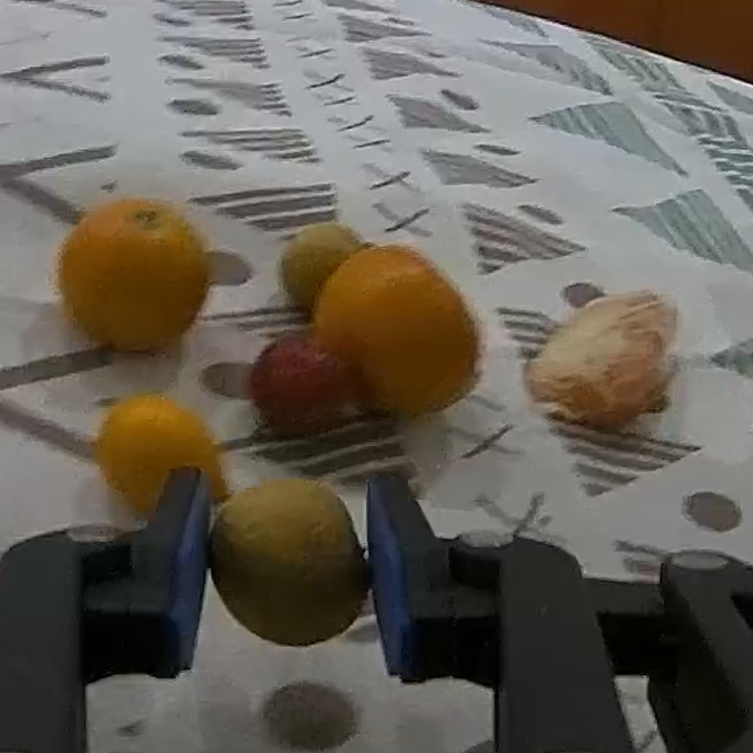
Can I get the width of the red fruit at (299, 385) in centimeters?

2.4

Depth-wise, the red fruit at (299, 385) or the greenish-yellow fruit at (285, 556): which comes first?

greenish-yellow fruit

